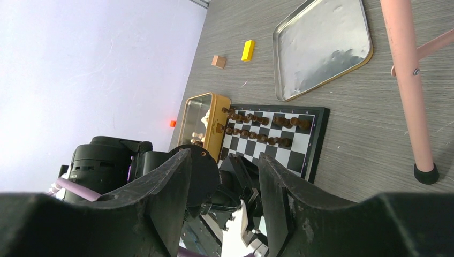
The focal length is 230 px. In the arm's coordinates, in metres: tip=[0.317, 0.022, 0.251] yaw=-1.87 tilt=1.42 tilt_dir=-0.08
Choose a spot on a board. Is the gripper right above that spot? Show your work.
Board: at (298, 156)
Going straight down, the gripper lands at: (387, 191)
Offset right in the image ≈ -0.113 m
Offset up in the image ≈ 0.070 m
Image right, in the arm's axes = (cos(yaw), sin(yaw)) = (cos(-1.87), sin(-1.87)) = (-0.295, -0.956)
Image up, in the arm's axes = (-sin(yaw), cos(yaw)) = (0.956, -0.295)
Move = offset right × image right + offset up × image up = -0.113 × (-0.295, -0.956) + 0.070 × (0.956, -0.295) = (0.100, 0.087) m
Goal = tip + move = (0.317, 0.022) + (0.100, 0.087) = (0.417, 0.109) m
Distance to move = √(0.100² + 0.087²) = 0.133 m
Lined up (within 0.02 m)? 0.133 ≥ 0.02, so no
